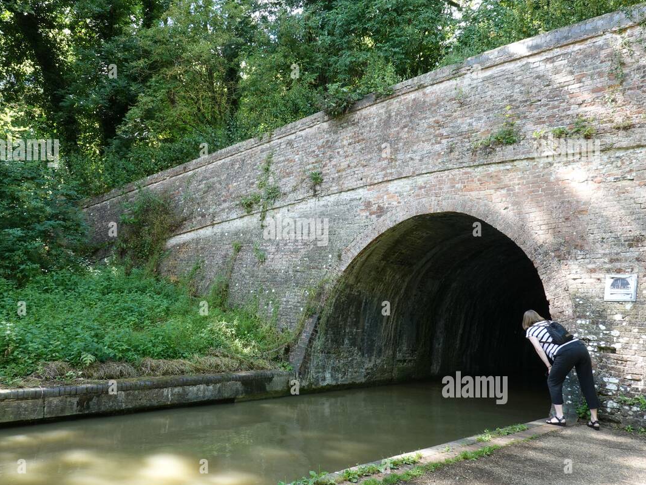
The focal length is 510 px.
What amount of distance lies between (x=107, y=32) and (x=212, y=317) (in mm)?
16270

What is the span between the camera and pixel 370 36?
594 inches

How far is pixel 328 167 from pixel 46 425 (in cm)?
667

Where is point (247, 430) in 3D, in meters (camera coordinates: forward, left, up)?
(7.05, 1.07, -2.66)

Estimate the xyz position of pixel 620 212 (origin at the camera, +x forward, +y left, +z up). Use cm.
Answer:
(656, -369, 37)

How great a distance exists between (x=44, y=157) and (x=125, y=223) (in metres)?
3.15

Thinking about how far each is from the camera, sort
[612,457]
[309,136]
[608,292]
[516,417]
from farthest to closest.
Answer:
1. [309,136]
2. [516,417]
3. [608,292]
4. [612,457]

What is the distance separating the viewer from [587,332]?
650 centimetres

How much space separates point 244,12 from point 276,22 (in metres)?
1.70

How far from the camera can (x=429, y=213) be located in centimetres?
853

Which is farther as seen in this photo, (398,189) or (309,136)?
(309,136)

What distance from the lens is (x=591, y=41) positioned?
7172 millimetres

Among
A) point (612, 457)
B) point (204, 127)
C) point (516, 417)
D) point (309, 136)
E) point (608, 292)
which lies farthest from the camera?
point (204, 127)

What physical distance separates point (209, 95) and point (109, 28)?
6.76 meters

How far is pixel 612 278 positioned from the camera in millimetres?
6447

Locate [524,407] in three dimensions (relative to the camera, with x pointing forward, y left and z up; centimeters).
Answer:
(993, -387, -318)

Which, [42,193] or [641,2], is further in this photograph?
[42,193]

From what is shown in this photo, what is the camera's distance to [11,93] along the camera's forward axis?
19292 mm

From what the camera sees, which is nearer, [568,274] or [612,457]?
[612,457]

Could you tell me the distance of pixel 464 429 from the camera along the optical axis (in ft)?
25.7

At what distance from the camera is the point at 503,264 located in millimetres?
12463

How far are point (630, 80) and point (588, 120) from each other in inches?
25.4

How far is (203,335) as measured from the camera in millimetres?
9226
